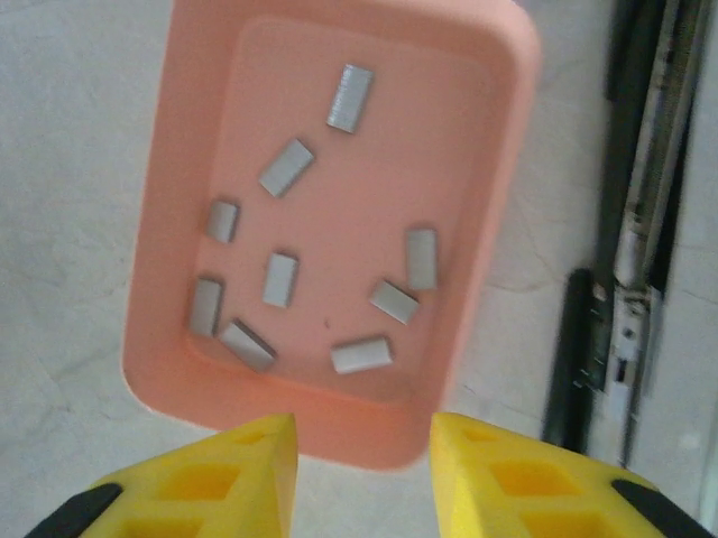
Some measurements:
(1) Is the spot at pixel (666, 447) further away from the camera than the salmon-orange tray at pixel (494, 225)? Answer in JSON.
Solution: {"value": true}
(2) Is the spot at pixel (172, 204) further away from the camera than the spot at pixel (232, 512)? Answer in JSON.
Solution: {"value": true}
(3) Is the spot at pixel (467, 355) further away from the camera than the spot at pixel (235, 470)? Answer in JSON.
Solution: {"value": true}
(4) depth of the spot at pixel (508, 260)
(Unit: centimeters) Answer in JSON.
Solution: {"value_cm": 20.1}
(5) What is the distance between the camera and the spot at pixel (169, 352)? (Unit: centimeters) Answer in JSON.
Solution: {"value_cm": 20.4}
(6) Length of the straight line joining the salmon-orange tray at pixel (494, 225) and the spot at pixel (172, 204)? (Unit: centimeters) Answer in JSON.
Solution: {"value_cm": 12.9}
